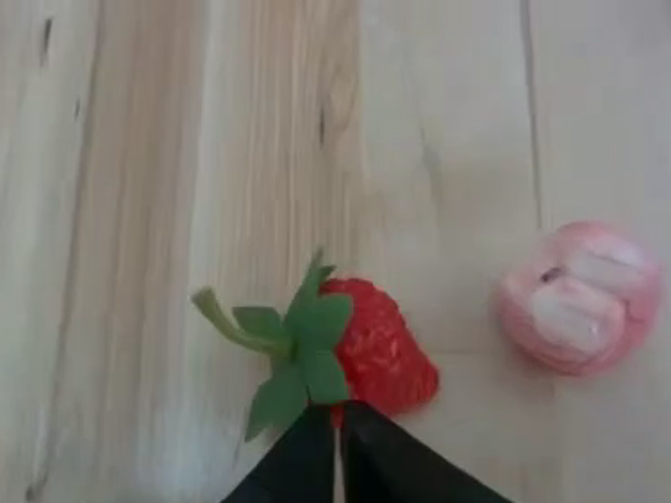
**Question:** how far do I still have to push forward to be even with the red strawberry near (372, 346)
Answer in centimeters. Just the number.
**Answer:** 1.5

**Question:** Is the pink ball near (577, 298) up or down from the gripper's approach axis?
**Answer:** up

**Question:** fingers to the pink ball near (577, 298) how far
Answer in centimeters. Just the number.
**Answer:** 5.4

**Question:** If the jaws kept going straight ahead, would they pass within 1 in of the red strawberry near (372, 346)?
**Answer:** yes

